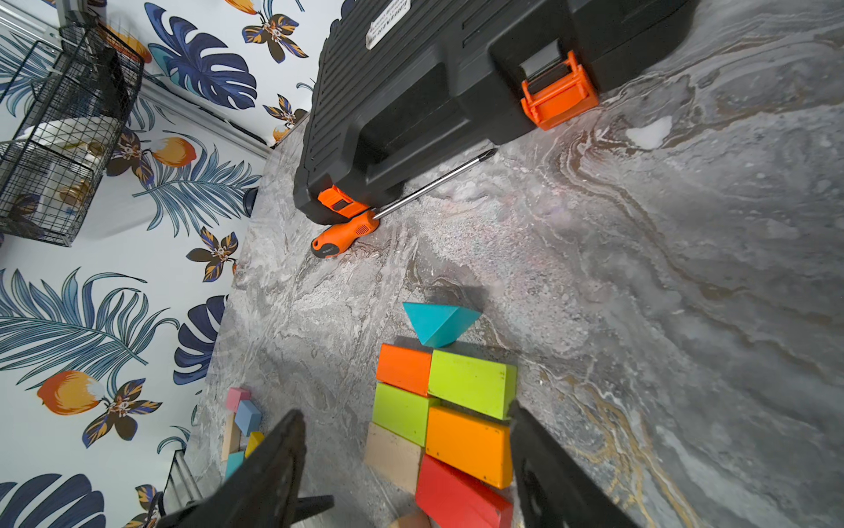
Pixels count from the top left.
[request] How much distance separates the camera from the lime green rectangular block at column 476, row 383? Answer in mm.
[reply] Depth: 194 mm.
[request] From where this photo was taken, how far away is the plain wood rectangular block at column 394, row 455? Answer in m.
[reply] It's 0.225 m away.
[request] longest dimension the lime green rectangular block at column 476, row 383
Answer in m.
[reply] around 0.061 m
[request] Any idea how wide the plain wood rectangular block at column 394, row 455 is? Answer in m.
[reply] The plain wood rectangular block at column 394, row 455: about 0.033 m.
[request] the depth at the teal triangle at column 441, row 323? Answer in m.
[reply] I'd say 0.209 m.
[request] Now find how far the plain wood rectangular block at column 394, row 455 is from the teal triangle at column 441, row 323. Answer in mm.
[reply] It comes to 104 mm.
